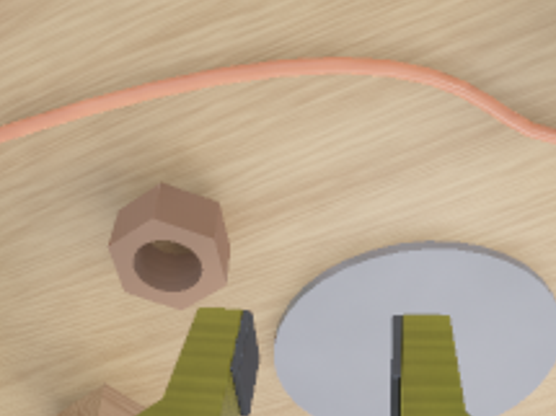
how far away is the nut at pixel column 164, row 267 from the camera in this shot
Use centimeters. 24.4cm
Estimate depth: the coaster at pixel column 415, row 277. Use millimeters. 248mm
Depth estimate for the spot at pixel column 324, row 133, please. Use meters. 0.219m
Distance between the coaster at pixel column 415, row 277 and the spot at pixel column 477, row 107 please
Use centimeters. 6.3cm
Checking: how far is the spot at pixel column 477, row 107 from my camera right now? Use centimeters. 21.2cm
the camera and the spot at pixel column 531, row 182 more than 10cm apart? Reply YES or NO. YES
